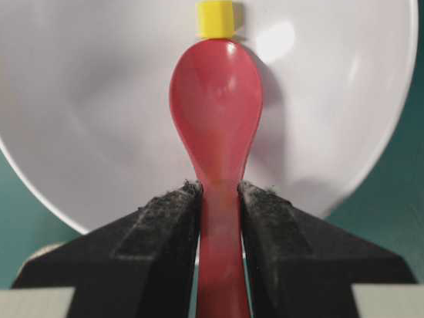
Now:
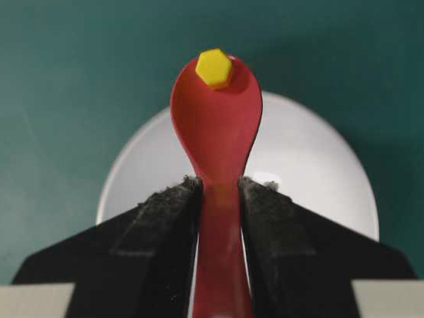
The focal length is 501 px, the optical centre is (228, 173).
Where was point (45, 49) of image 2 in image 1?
out of view
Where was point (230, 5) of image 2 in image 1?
out of view
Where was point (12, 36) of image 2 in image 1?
out of view
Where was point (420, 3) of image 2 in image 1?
out of view
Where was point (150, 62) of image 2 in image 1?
out of view
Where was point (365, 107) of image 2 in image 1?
out of view
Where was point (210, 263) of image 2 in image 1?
moved
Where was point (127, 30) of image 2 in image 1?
out of view
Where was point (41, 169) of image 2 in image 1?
out of view
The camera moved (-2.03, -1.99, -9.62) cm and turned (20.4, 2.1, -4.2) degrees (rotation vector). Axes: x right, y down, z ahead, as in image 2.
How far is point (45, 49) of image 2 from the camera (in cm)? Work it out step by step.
Same point in image 1: out of view, so can't triangulate
Estimated depth ≈ 38.6 cm
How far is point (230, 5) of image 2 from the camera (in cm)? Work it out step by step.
Same point in image 1: out of view, so can't triangulate
Estimated depth ≈ 36.2 cm
